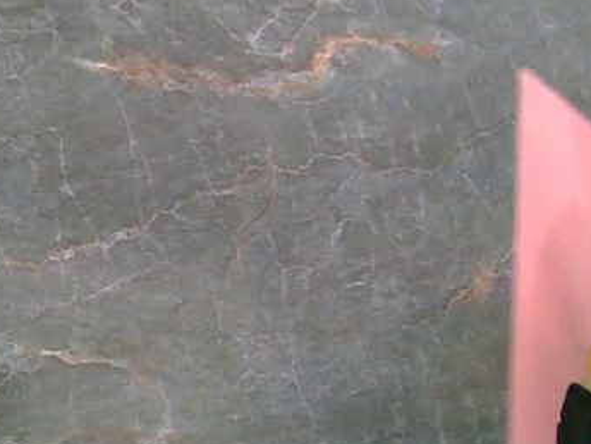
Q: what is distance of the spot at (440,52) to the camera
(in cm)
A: 30.0 cm
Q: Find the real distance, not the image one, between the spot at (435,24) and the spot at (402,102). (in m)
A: 0.050 m
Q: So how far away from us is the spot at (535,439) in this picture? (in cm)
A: 29.2 cm
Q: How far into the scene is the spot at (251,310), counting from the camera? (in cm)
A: 20.6 cm
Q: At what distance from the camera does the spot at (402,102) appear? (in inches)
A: 10.8 in
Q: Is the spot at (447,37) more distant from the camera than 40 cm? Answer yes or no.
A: no
